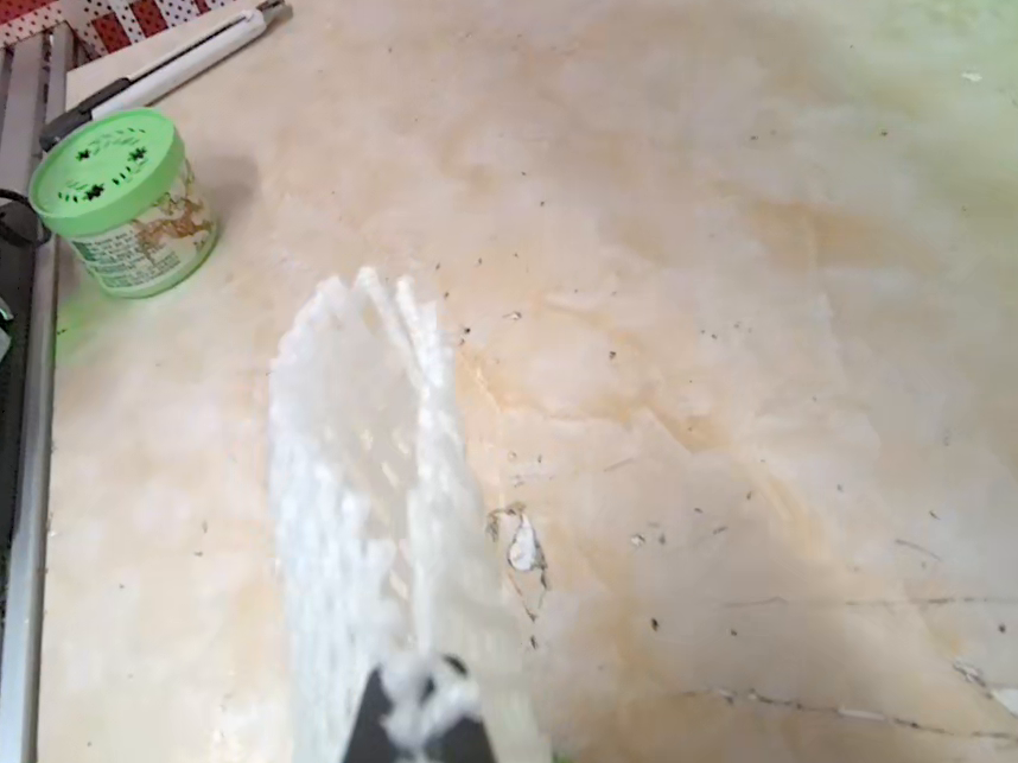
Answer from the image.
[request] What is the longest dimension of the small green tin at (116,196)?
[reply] About 8.1 cm.
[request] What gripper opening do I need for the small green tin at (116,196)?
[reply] About 5.7 cm.
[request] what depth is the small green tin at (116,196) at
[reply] About 32.8 cm.
